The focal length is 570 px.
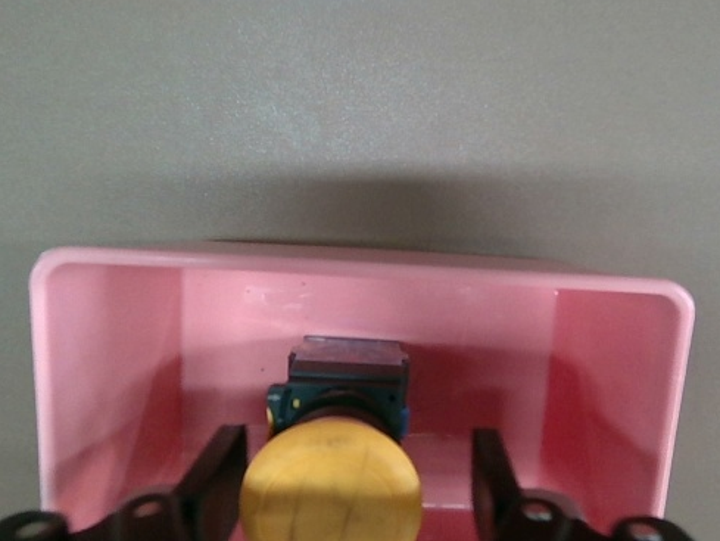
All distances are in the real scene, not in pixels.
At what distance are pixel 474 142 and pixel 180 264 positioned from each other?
0.10 metres

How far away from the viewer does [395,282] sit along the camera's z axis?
19.2cm

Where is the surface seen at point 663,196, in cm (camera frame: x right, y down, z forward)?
(10.4, -2.5, 18.7)

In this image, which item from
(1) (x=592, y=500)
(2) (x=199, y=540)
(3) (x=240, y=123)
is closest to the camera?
(2) (x=199, y=540)

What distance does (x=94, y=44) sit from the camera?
0.18m

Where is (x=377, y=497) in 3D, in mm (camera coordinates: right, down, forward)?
(4, 47, 121)

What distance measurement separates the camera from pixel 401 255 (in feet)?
0.56

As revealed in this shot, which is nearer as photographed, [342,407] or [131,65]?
[342,407]

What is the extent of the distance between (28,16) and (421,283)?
0.15 meters

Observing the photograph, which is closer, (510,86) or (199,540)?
(199,540)

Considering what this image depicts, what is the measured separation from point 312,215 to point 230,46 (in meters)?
0.06

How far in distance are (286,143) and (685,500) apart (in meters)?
0.20

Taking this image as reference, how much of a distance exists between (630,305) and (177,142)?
14.7 centimetres

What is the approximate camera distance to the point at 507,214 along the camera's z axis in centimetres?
18.9

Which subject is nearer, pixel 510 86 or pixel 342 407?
pixel 342 407

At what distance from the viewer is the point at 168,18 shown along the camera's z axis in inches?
7.16

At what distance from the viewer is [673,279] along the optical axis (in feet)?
0.63

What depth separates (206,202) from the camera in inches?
7.54

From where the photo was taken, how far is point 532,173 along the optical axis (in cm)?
18.7

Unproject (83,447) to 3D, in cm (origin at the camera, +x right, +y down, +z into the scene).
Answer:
(-6.6, 4.2, 14.2)

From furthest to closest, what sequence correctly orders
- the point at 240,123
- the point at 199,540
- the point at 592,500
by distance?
the point at 240,123, the point at 592,500, the point at 199,540

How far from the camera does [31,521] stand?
0.11 metres

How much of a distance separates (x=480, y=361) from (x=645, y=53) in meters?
0.12
